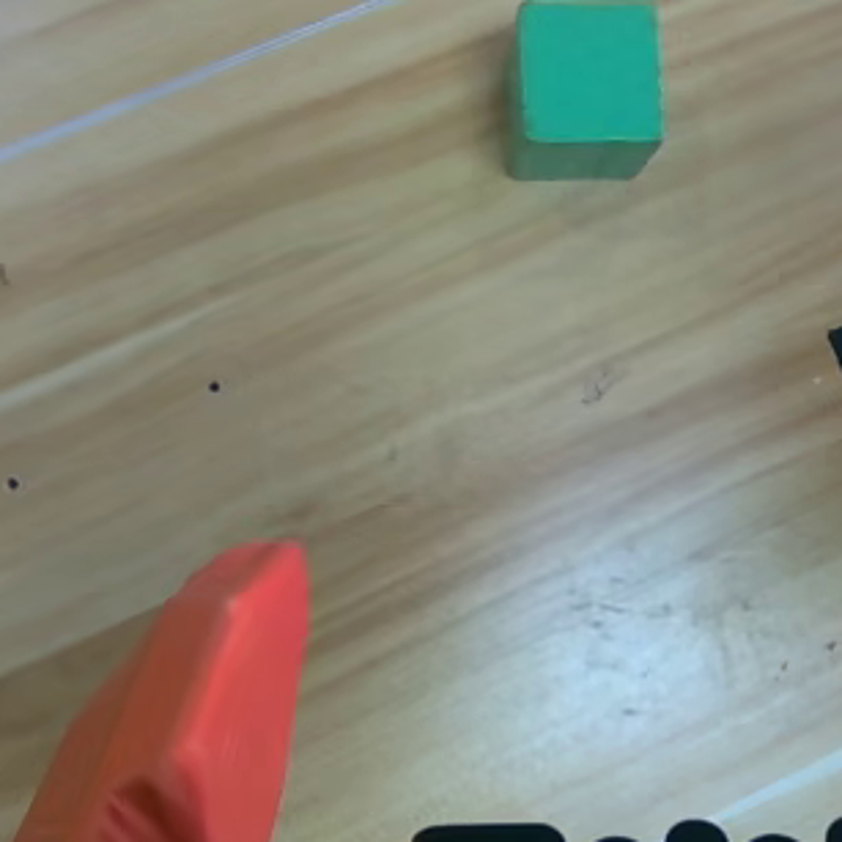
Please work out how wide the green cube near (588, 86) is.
4.3 centimetres
